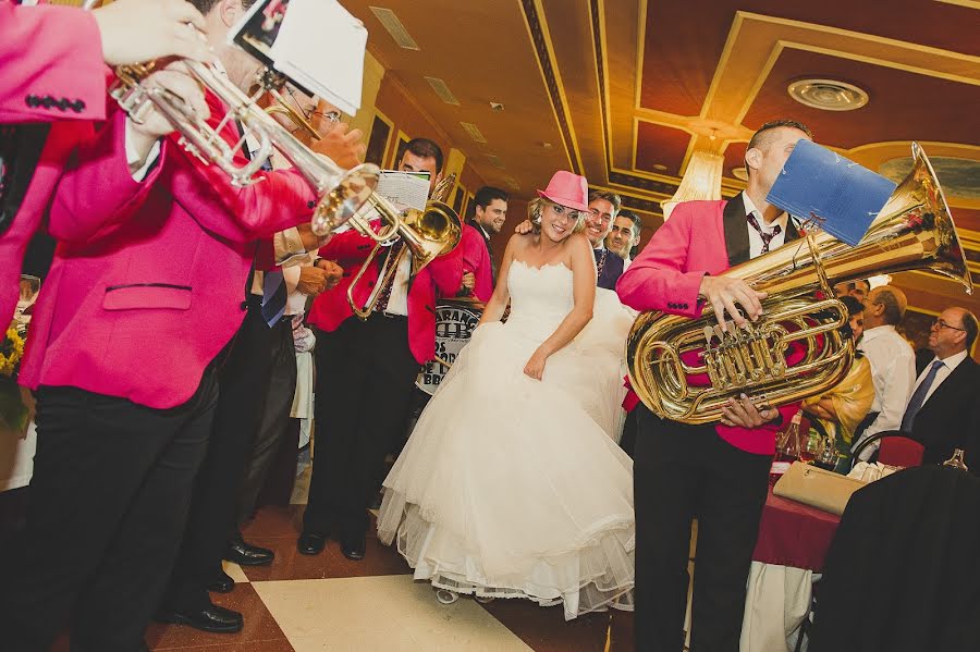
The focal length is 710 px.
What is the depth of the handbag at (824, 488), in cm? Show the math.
Opposite edges: (773, 492), (865, 482)
Actual size ≈ 32.5 cm
Apparent size = √((865 - 773)² + (492 - 482)²) = 93 px
Distance = focal length × actual size / apparent size = 710 × 32.5 / 93 = 248.1 cm
